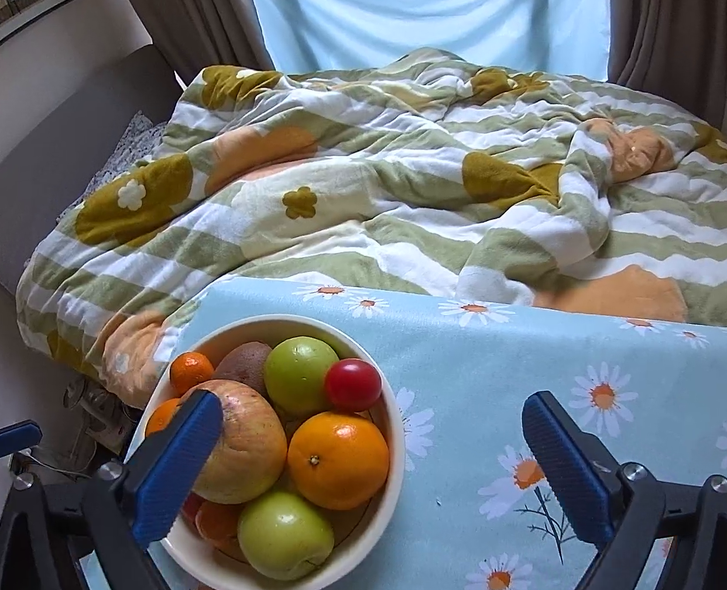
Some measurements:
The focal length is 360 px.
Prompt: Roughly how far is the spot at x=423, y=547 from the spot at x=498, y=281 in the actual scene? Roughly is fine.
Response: roughly 30 centimeters

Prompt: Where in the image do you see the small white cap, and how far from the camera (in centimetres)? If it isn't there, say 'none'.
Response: none

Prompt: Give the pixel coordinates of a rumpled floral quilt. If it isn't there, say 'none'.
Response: x=398, y=187

